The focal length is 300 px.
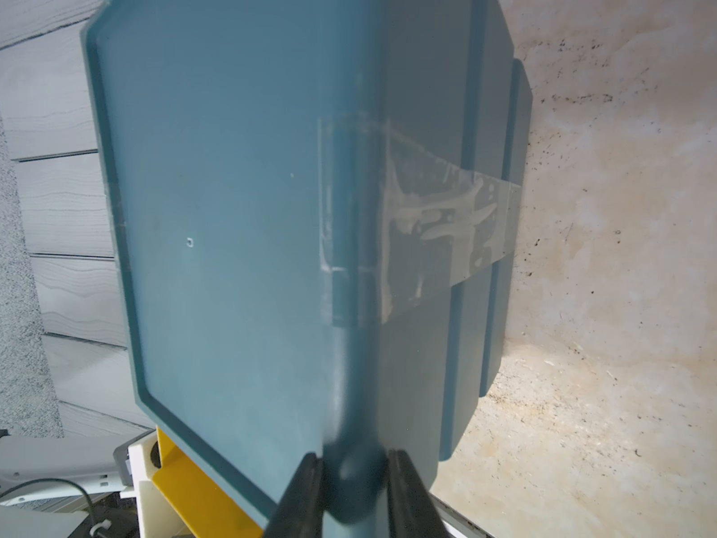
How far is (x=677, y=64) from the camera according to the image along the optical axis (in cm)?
18.7

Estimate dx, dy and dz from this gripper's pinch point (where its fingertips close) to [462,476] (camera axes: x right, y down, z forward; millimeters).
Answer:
(102, 146, 212)

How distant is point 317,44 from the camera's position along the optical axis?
2.91 inches

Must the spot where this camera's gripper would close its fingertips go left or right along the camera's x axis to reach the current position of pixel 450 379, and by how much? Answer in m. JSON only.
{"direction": "right", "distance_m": 0.036}

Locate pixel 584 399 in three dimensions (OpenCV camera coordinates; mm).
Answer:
(177, 95, 233)

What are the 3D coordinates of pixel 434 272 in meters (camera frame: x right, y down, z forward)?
(0.026, 0.001, 0.103)

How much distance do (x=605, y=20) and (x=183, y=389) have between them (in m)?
0.332

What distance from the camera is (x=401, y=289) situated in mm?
83

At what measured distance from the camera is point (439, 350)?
11.6 cm

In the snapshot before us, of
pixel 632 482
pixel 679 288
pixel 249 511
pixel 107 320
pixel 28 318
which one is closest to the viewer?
pixel 249 511

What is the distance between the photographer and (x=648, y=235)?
20.2 cm

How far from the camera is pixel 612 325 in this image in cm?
21.8

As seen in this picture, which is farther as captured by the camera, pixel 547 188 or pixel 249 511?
pixel 547 188

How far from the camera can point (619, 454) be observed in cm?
22.4

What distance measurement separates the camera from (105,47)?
0.150 meters

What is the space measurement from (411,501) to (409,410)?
0.028m

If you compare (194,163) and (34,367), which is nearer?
(194,163)

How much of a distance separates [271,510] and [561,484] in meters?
0.261

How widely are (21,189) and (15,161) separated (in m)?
0.048

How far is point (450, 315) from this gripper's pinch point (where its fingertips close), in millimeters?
58

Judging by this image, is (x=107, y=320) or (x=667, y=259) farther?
(x=107, y=320)

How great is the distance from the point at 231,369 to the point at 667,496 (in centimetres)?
30.7

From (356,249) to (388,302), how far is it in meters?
0.017

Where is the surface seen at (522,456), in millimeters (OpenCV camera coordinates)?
(147, 157, 265)

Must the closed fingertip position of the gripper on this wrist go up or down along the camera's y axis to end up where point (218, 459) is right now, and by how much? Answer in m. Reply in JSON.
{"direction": "down", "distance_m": 0.025}

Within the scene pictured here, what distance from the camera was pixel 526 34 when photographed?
232 millimetres

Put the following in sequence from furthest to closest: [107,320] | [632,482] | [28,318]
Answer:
[28,318] → [107,320] → [632,482]
